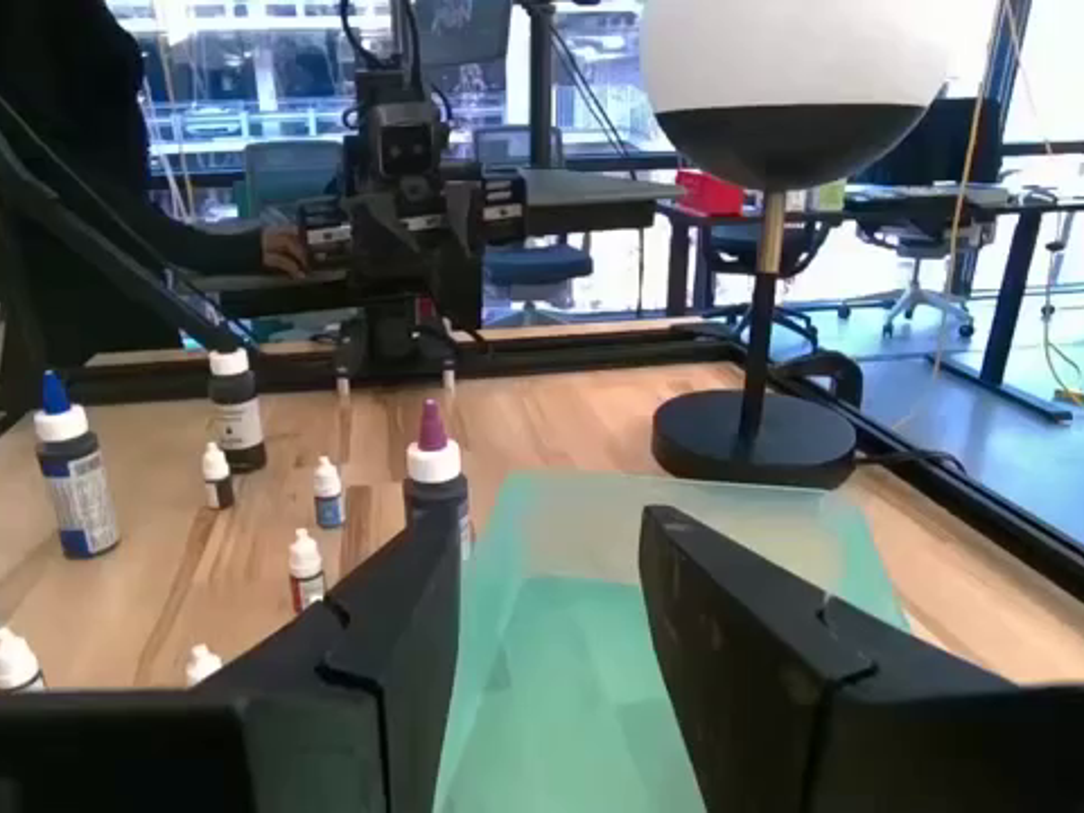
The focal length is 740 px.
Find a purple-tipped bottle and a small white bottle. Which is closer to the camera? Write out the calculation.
Purple-tipped bottle: pixel (434, 486), depth ≈ 36.9 cm
Small white bottle: pixel (16, 676), depth ≈ 32.6 cm
Comparison: 32.6 < 36.9
Closer: small white bottle
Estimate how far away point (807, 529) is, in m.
0.376
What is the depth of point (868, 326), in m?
3.769
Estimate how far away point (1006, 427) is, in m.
2.565
